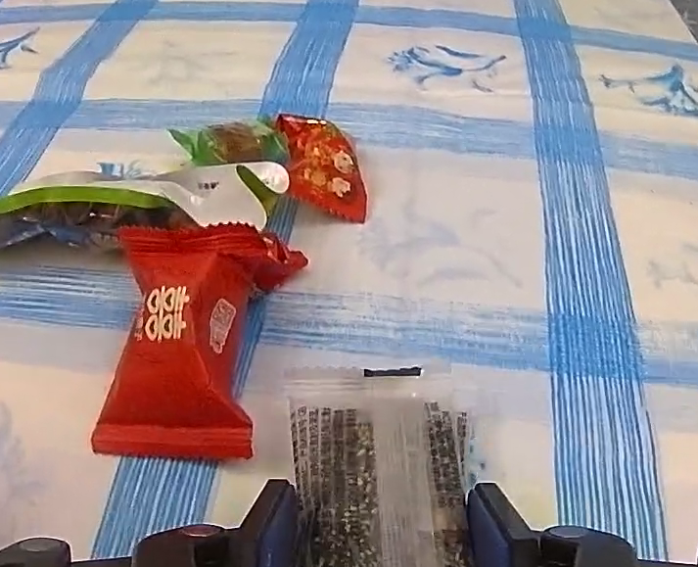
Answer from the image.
Let me know the depth of the green packet @ [71, 216]. Answer in centimetres. 22.5 cm
I need to know which of the point at [7, 378] and the small red candy @ [326, 167] is farther from the camera. the small red candy @ [326, 167]
Along the viewing direction, how far away is the point at [504, 213] (centimetres)? 26.2 cm
What is the depth value of the point at [206, 541] (centimetres)? 9.3 cm
Camera-to-point at [539, 295] range (centimetres)? 23.2 cm
Could you estimate how far the point at [96, 127] is from the camera (centimetres)? 30.3 cm
